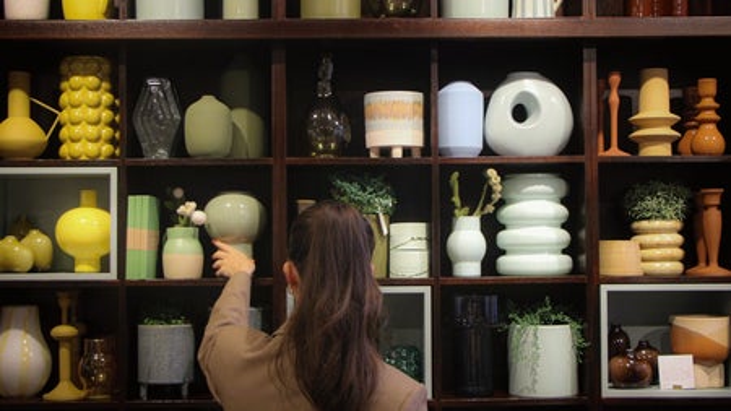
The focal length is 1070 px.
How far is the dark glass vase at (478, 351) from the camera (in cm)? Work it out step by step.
Edge pixels: (475, 294), (478, 396)
True size ≈ 30.7 cm
Size in the image = √((478 − 475)² + (396 − 294)²) = 102 px
Depth = focal length × true size / size in the image = 1070 × 30.7 / 102 = 322.0 cm
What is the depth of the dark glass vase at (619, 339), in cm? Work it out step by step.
Edge pixels: (618, 324), (619, 355)
True size ≈ 9.7 cm
Size in the image = √((619 − 618)² + (355 − 324)²) = 31 px
Depth = focal length × true size / size in the image = 1070 × 9.7 / 31 = 334.8 cm
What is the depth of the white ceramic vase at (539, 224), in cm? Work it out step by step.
Edge pixels: (534, 173), (534, 276)
True size ≈ 31.4 cm
Size in the image = 276 − 173 = 103 px
Depth = focal length × true size / size in the image = 1070 × 31.4 / 103 = 326.2 cm
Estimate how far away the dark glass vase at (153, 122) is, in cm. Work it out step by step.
Edge pixels: (156, 76), (156, 159)
True size ≈ 25.0 cm
Size in the image = 159 − 76 = 83 px
Depth = focal length × true size / size in the image = 1070 × 25.0 / 83 = 322.3 cm
